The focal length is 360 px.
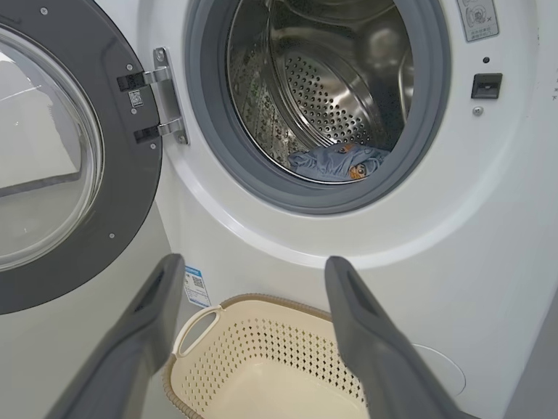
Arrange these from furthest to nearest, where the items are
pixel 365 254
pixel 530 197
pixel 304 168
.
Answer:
pixel 304 168 > pixel 365 254 > pixel 530 197

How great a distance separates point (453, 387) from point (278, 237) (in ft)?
0.930

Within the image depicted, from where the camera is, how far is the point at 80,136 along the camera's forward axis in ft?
1.325

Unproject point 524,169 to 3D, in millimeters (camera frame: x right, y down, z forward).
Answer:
(199, -33, 305)

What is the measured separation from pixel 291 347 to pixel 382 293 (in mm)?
195

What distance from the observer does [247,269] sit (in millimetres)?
562

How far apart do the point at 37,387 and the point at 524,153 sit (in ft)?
2.556

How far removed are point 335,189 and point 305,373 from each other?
300 mm

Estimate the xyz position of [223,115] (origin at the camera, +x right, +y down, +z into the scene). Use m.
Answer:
(-0.078, -0.133, 0.496)

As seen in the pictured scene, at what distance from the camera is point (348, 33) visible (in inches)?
23.51

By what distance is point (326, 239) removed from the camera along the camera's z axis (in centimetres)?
47.2

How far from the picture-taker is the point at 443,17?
0.297 meters

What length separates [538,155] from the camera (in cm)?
29.5

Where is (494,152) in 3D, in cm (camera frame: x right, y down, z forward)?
(18.6, -4.9, 32.3)

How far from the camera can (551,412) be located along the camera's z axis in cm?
47.6

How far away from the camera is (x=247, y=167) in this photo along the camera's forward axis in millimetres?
503

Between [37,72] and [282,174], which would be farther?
[282,174]

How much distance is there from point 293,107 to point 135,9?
315mm

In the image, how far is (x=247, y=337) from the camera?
0.574 metres

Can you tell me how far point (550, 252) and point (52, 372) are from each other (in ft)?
2.502

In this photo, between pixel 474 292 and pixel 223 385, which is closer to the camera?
pixel 474 292

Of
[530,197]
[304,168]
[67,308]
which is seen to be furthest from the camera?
[67,308]

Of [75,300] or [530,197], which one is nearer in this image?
[530,197]
